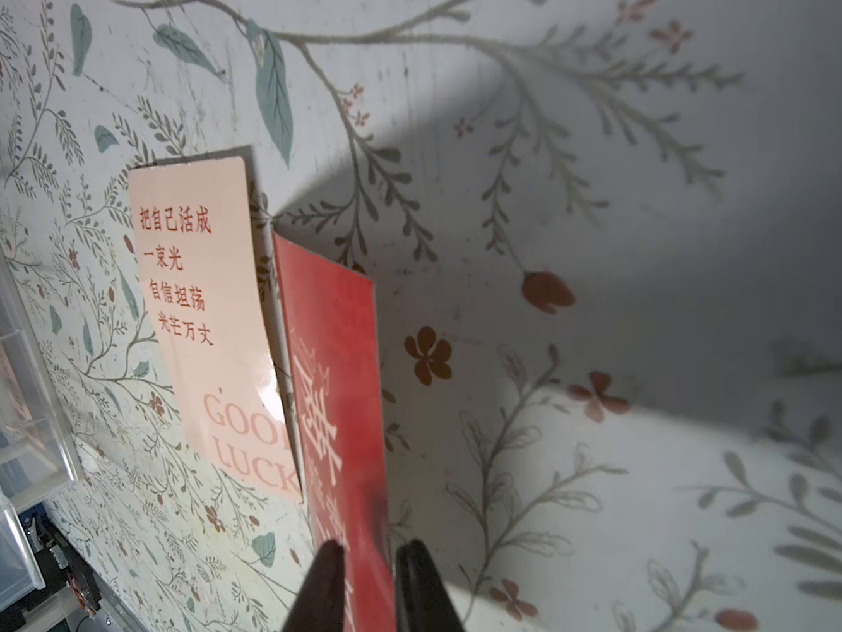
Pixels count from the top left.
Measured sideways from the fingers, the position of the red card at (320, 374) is 0.017 m to the left.
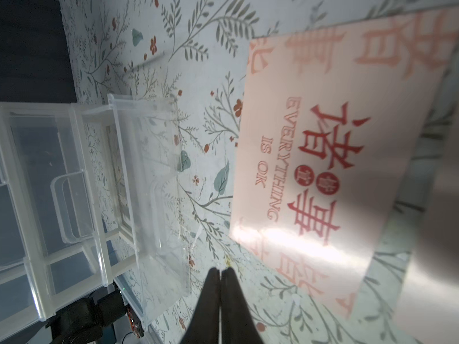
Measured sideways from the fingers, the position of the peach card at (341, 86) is 0.058 m to the right.
